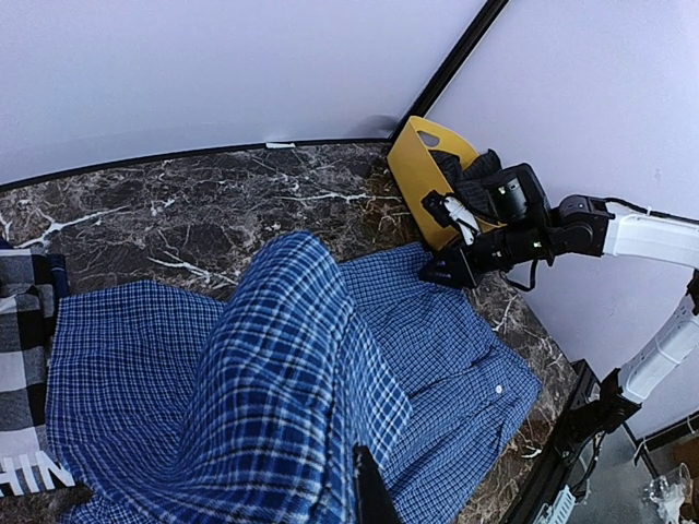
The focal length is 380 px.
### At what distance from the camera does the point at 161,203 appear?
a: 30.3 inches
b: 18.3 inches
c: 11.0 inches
b: 18.3 inches

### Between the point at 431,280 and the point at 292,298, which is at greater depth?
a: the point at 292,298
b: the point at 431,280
b: the point at 431,280

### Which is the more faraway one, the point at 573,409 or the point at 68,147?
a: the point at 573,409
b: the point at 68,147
a: the point at 573,409

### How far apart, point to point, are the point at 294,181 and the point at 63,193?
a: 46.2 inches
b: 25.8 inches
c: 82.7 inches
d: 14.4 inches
d: 14.4 inches

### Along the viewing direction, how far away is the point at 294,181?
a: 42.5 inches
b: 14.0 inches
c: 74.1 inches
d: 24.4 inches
d: 24.4 inches

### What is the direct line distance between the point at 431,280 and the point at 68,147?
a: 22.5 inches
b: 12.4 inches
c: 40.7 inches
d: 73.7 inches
a: 22.5 inches

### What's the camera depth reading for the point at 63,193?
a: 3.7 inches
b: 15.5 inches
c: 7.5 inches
b: 15.5 inches

